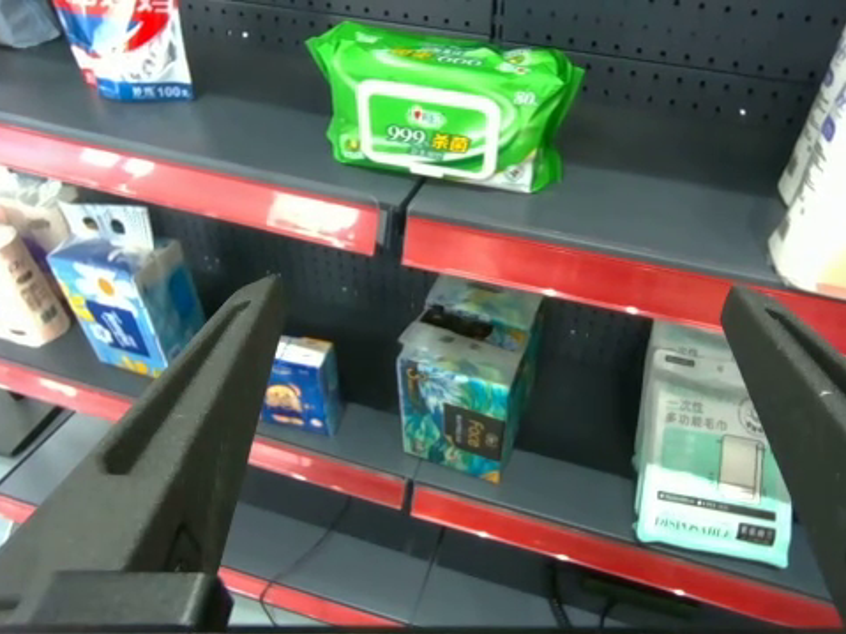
Which is at less depth: the green packet or the tissue pack at (x=301, y=394)?
A. the green packet B. the tissue pack
Answer: A. the green packet
Before I go further, how long is the green packet?
A. 179 mm B. 95 mm
Answer: A. 179 mm
would the green packet be more than 260 mm across
A. No B. Yes
Answer: A. No
Now find how far the tissue pack at (x=301, y=394) is from the green packet at (x=451, y=105).
A. 401 mm B. 831 mm
Answer: A. 401 mm
